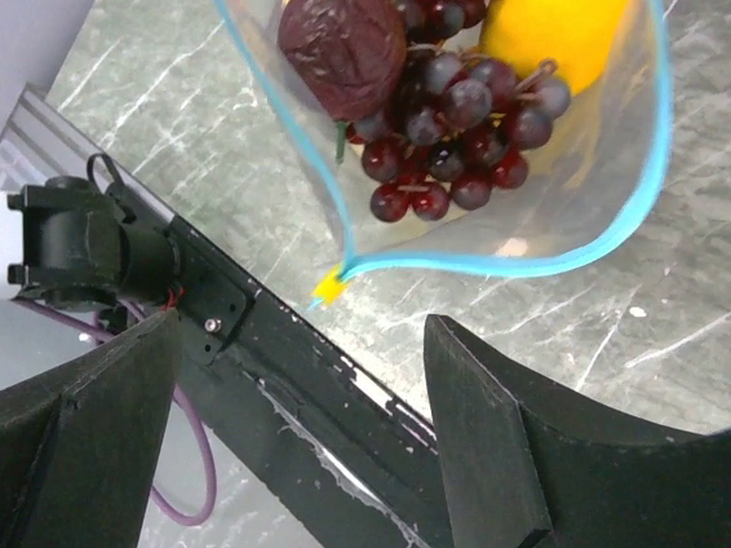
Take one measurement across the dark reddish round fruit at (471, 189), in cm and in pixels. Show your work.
Actual size ≈ 1.9 cm
Opposite edges: (450, 189), (491, 189)
Size in pixels = 491 - 450 = 41 px
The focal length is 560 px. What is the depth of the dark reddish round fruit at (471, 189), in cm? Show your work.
Depth = focal length × actual size / size in pixels = 560 × 1.9 / 41 = 26.0 cm
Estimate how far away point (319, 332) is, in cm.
42.5
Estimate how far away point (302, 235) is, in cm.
43.9
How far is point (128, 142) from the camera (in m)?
0.54
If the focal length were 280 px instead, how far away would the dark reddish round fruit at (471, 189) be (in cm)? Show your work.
Depth = focal length × actual size / size in pixels = 280 × 1.9 / 41 = 13.0 cm
